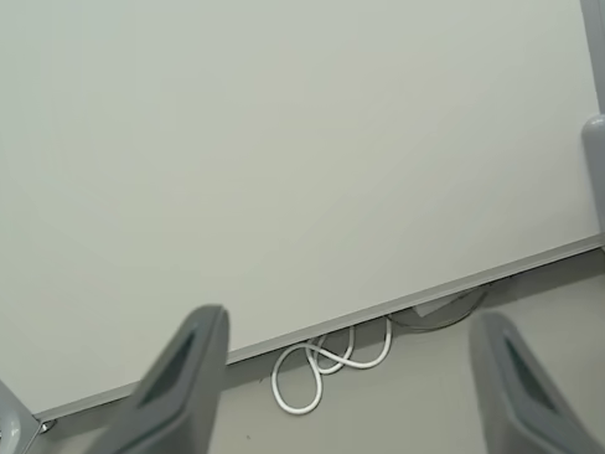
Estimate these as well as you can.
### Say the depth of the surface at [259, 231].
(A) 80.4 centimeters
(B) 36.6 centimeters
A

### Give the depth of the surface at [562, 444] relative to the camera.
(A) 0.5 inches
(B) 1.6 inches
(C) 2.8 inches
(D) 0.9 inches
C

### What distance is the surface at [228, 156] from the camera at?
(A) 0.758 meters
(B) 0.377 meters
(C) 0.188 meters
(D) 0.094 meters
A

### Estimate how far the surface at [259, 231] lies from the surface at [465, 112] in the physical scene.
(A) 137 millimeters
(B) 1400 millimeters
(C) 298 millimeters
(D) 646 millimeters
C

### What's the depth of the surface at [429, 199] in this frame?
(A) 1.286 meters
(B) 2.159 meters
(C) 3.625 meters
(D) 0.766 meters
D

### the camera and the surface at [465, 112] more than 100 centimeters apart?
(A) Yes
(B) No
B

